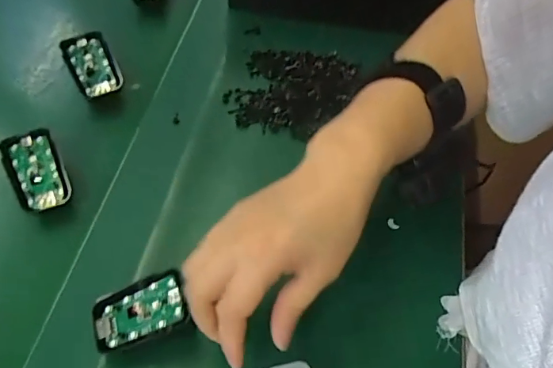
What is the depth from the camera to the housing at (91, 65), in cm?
45.9
